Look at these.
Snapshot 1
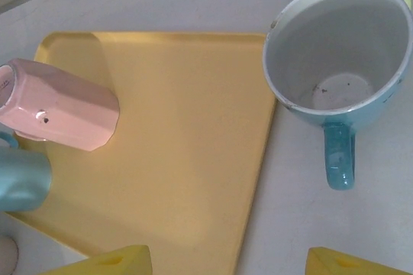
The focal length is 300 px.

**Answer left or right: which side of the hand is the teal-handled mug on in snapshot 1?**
right

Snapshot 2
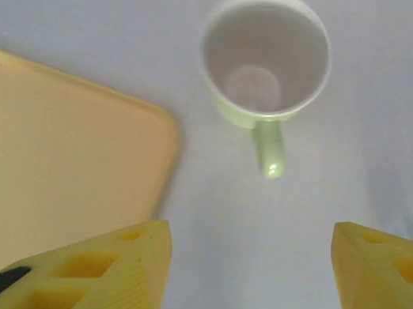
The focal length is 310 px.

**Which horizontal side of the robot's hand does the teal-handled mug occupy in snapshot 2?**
right

